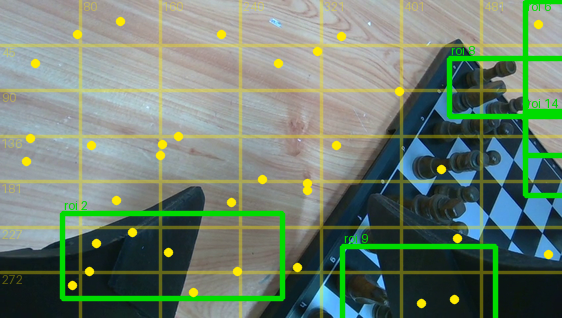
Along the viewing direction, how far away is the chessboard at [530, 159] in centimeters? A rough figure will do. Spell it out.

Twenty-six centimetres

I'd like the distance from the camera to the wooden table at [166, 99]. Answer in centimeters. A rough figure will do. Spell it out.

Seventeen centimetres

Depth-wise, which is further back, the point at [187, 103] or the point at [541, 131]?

The point at [541, 131]

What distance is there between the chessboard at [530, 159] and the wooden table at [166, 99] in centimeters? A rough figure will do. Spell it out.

Thirty-one centimetres

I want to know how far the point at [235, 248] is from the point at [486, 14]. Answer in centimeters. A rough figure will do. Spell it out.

Thirty-three centimetres

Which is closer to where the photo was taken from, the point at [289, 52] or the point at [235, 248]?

The point at [235, 248]

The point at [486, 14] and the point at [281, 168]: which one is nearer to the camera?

The point at [281, 168]

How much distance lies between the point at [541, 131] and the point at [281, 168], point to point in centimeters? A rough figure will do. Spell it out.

Thirty centimetres

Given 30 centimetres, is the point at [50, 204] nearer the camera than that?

Yes

